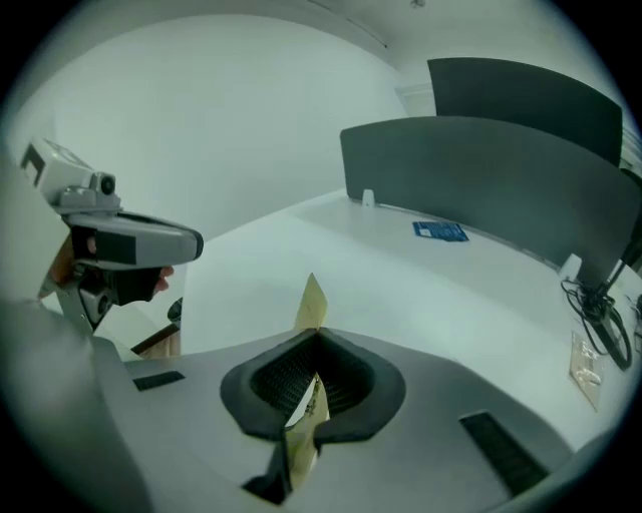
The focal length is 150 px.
Is the yellow paper scrap at pixel (x=312, y=298) less than 0.2 meters away from where the picture was taken?
=> yes
Give the depth of the spot at (x=455, y=291) relative to the camera. Measure in m.
=> 0.176
farther from camera: the spot at (x=441, y=326) than the spot at (x=237, y=246)?
=> no
dist the yellow paper scrap at pixel (x=312, y=298) to the spot at (x=406, y=261)? Measure in m.
=> 0.204
Depth estimate for the spot at (x=415, y=128), please. Measure in m.
=> 0.261
Estimate depth: the spot at (x=442, y=148). Measure in m.
=> 0.242
